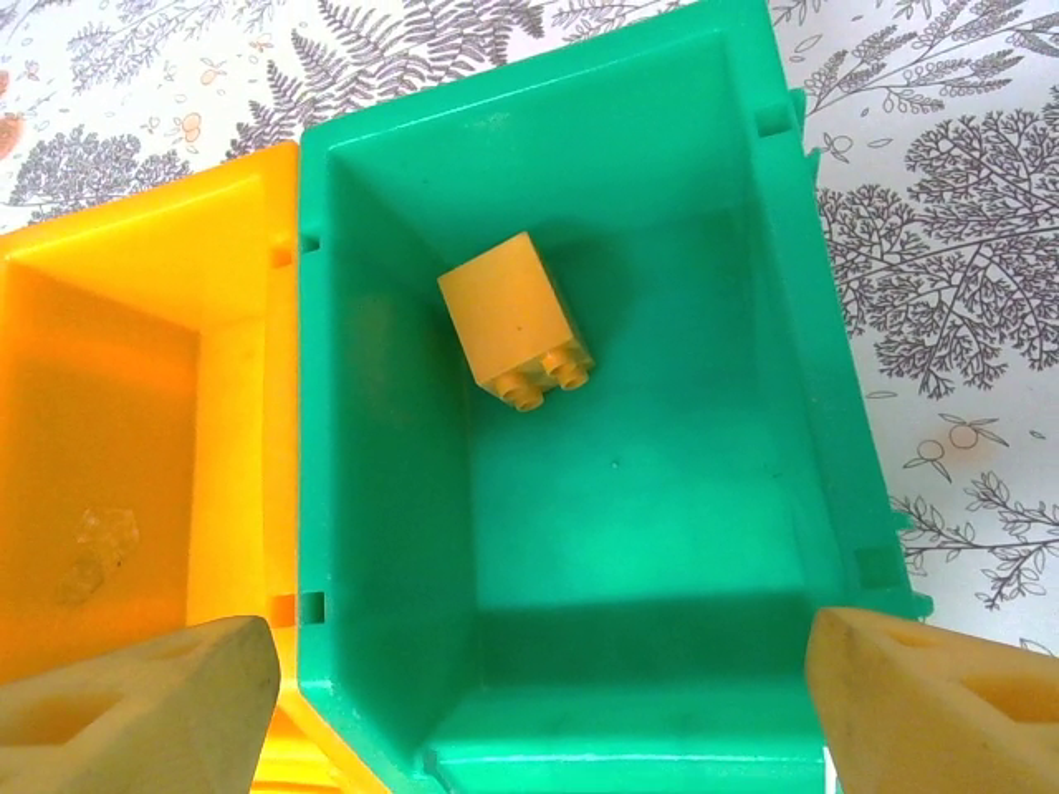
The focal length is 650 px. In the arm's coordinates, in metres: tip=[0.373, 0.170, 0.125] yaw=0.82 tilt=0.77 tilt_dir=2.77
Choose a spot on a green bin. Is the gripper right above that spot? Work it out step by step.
Green bin: pixel (728, 546)
Going straight down, the gripper lands at: (663, 606)
Gap right in the image ≈ 0.020 m
Gap up in the image ≈ 0.016 m
Image right, in the arm's axes = (cos(yaw), sin(yaw)) = (cos(0.82), sin(0.82)) = (0.682, 0.731)
Image up, in the arm's axes = (-sin(yaw), cos(yaw)) = (-0.731, 0.682)
Move = gap right * image right + gap up * image up = 0.020 * (0.682, 0.731) + 0.016 * (-0.731, 0.682) = (0.002, 0.026) m
New position = tip + move = (0.373, 0.170) + (0.002, 0.026) = (0.375, 0.196) m
Distance to move = sqrt(0.002^2 + 0.026^2) = 0.026 m
Lined up (within 0.02 m)? 0.026 >= 0.02, so no
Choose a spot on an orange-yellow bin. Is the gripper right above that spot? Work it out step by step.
Orange-yellow bin: pixel (116, 414)
Going straight down, the gripper lands at: (663, 606)
Gap right in the image ≈ -0.183 m
Gap up in the image ≈ 0.067 m
Image right, in the arm's axes = (cos(yaw), sin(yaw)) = (cos(0.82), sin(0.82)) = (0.682, 0.731)
Image up, in the arm's axes = (-sin(yaw), cos(yaw)) = (-0.731, 0.682)
Move = gap right * image right + gap up * image up = -0.183 * (0.682, 0.731) + 0.067 * (-0.731, 0.682) = (-0.174, -0.088) m
New position = tip + move = (0.373, 0.170) + (-0.174, -0.088) = (0.199, 0.082) m
Distance to move = sqrt((-0.174)^2 + (-0.088)^2) = 0.195 m
Lined up (within 0.02 m)? 0.195 >= 0.02, so no
